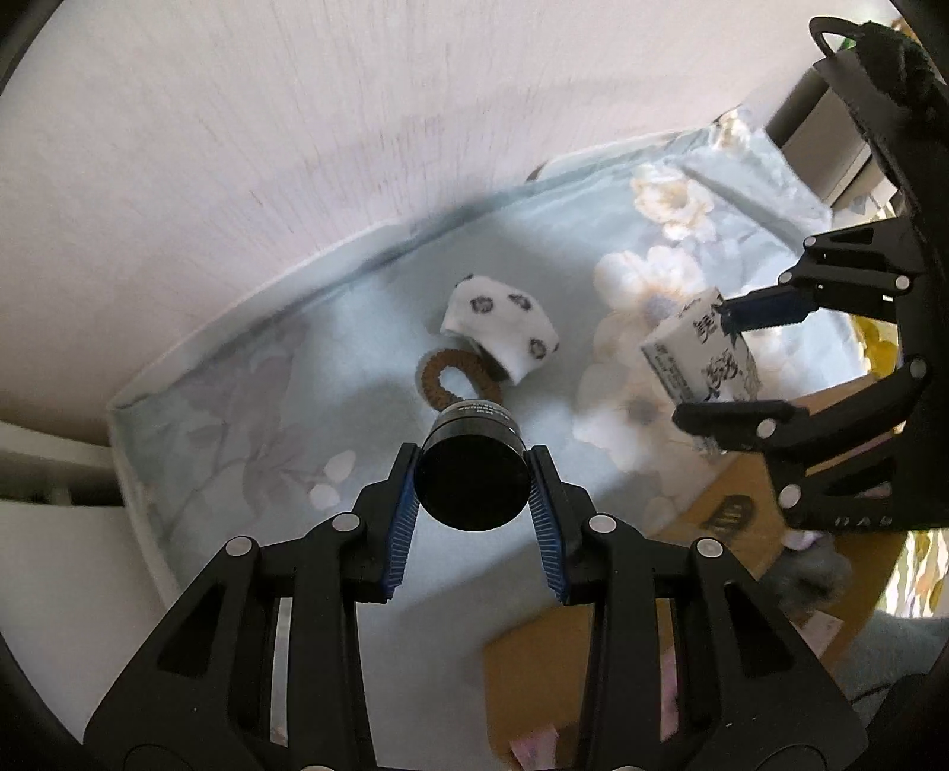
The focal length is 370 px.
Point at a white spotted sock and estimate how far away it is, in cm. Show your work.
Location: (505, 331)
Edges: (452, 291), (549, 358)
Apparent size = sqrt((549 - 452)^2 + (358 - 291)^2) = 118 px
True size ≈ 6.9 cm
Distance = focal length * true size / apparent size = 370 * 6.9 / 118 = 21.6 cm
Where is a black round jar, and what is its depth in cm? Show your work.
Location: (471, 484)
Edges: (416, 465), (528, 465)
Apparent size = 528 - 416 = 112 px
True size ≈ 3.3 cm
Distance = focal length * true size / apparent size = 370 * 3.3 / 112 = 10.9 cm
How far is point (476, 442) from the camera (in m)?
0.105
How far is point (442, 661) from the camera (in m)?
0.179
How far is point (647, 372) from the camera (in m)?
0.221
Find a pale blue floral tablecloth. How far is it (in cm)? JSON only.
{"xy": [267, 379], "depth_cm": 22.7}
